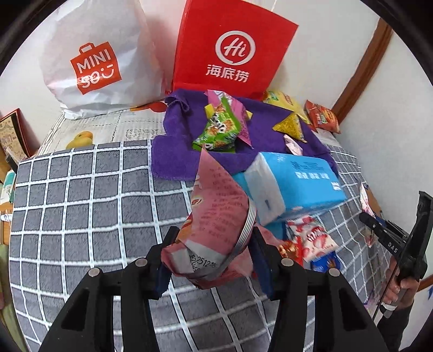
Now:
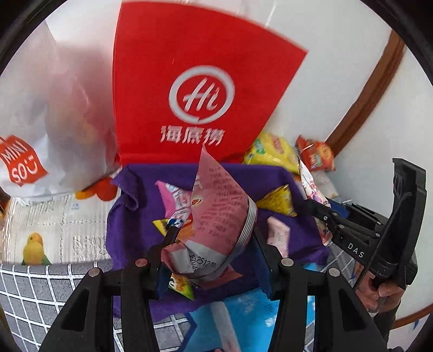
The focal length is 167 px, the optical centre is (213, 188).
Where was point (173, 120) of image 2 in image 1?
[217, 60]
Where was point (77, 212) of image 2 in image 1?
[133, 116]
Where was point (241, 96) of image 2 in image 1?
[259, 50]
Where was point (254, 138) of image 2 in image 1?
[268, 81]
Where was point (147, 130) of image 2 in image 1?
[198, 65]
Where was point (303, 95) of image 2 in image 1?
[305, 65]
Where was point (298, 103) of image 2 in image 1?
[302, 71]
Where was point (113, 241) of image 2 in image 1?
[171, 118]
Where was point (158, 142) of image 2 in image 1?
[205, 75]
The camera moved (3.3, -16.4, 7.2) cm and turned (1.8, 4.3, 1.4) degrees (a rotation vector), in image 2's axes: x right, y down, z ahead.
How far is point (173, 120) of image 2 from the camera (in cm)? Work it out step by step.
Match in image 1: (217, 60)
Lens distortion: too large to triangulate
Estimated depth ≈ 20.8 cm
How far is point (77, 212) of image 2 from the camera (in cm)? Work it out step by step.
Match in image 1: (133, 116)
Lens distortion: too large to triangulate
Estimated depth ≈ 19.5 cm
